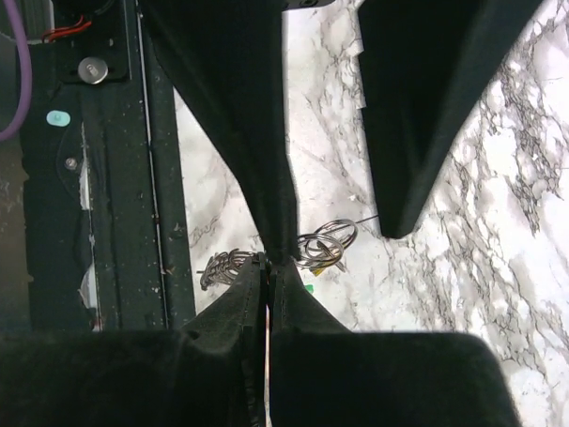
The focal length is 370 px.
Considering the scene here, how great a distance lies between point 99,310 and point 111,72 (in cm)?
24.6

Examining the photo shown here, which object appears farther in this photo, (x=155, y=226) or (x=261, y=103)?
(x=155, y=226)

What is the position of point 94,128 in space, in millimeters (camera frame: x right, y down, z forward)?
(-198, -89, 383)

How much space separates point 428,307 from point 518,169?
19.2 centimetres

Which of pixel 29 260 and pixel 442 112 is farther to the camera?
pixel 29 260

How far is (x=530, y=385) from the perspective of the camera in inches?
14.98

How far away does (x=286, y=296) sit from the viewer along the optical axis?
0.320 ft

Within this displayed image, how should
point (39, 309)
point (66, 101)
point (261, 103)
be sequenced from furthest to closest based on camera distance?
point (66, 101), point (39, 309), point (261, 103)

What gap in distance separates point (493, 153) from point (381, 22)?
0.375 meters

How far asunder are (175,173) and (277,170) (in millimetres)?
323

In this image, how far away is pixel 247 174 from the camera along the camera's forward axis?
8.8cm

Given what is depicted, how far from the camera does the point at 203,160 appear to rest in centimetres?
38.9

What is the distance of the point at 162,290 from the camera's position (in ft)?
1.219

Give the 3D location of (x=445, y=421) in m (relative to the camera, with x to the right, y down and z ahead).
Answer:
(0.012, 0.016, 0.027)

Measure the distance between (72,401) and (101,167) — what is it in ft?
1.294

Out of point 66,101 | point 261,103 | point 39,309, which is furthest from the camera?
point 66,101

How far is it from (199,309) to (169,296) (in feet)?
0.113

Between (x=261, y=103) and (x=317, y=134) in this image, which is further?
(x=317, y=134)

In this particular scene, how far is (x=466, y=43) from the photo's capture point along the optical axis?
0.254 ft

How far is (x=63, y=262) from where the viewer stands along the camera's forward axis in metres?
0.362

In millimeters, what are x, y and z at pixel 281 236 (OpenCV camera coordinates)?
(-1, 7, 104)

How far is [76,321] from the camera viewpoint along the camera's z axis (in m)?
0.355

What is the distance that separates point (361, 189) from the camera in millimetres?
397
